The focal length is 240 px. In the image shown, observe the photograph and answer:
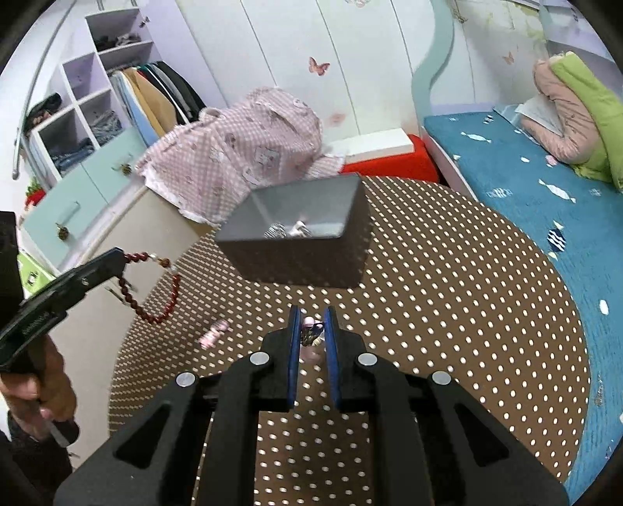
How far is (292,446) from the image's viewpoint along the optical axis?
0.136 metres

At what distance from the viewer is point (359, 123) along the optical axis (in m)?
1.291

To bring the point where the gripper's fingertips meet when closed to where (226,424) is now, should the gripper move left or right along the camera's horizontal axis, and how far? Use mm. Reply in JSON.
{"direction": "left", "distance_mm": 24}

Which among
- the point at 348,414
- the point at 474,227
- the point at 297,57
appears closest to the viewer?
the point at 348,414

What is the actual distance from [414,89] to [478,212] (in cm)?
126.9

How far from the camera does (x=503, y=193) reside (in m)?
0.579

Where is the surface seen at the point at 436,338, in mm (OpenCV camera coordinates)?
(97, 65, 160)

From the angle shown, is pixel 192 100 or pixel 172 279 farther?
pixel 192 100

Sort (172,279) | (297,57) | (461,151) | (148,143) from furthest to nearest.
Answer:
(297,57), (148,143), (461,151), (172,279)

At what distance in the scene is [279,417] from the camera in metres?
0.157

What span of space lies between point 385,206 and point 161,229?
100.1 cm

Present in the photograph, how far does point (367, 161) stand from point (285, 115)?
18.56 inches

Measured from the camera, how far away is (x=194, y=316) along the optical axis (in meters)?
0.269

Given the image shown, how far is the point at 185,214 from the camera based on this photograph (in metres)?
0.950

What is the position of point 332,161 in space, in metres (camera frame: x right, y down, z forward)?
(0.112, -0.478, 1.182)

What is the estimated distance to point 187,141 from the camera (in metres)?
0.743

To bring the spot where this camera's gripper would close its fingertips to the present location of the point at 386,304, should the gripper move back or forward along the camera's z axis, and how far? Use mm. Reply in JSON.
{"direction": "forward", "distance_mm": 69}

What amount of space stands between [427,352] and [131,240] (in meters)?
1.034

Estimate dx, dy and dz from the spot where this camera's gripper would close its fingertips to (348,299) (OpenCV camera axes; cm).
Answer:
(3.3, 0.5, 8.7)

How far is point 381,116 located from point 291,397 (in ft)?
4.973

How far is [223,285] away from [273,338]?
0.221m

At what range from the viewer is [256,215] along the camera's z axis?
0.978 ft

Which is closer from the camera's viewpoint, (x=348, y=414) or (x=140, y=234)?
(x=348, y=414)

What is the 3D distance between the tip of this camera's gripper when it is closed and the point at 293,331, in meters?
0.032

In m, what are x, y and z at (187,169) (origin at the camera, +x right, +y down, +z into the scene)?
(-0.480, -0.330, 0.810)

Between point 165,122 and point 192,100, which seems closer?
point 165,122

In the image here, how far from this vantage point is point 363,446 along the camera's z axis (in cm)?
12.3
